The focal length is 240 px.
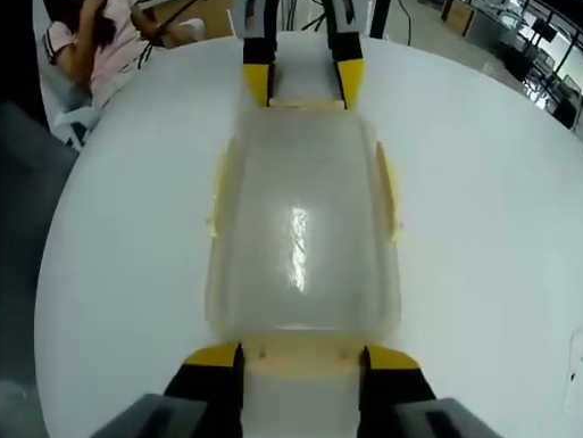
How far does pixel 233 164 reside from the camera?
159 mm

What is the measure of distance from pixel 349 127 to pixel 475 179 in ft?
0.417

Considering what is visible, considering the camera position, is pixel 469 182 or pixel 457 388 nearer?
pixel 457 388

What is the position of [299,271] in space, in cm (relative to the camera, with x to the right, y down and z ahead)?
(0.4, 2.8, 12.7)

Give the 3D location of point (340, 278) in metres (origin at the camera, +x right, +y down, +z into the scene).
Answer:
(0.026, 0.032, 0.124)

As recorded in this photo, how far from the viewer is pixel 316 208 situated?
0.464 ft

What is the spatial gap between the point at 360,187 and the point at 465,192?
104 millimetres

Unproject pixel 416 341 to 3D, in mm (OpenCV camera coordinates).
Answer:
(76, 75, 117)

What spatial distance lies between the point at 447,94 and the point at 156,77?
0.382 metres

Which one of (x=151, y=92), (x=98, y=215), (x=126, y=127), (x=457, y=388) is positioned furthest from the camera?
(x=151, y=92)

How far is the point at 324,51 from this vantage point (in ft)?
0.835

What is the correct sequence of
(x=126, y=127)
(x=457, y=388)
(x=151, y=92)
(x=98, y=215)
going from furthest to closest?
(x=151, y=92)
(x=126, y=127)
(x=98, y=215)
(x=457, y=388)

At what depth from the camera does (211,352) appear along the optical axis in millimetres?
90

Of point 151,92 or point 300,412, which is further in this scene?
point 151,92

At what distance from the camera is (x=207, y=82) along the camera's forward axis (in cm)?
22.6

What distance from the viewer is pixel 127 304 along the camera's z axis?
0.422 ft

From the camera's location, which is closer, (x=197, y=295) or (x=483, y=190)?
(x=197, y=295)

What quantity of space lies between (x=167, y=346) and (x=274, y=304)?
7.6 cm

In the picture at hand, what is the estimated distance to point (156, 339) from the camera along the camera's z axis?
12.0 cm

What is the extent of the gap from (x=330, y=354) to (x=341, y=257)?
0.174ft

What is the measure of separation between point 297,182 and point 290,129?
5.4 centimetres

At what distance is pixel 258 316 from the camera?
0.120 metres

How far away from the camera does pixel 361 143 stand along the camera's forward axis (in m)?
0.172
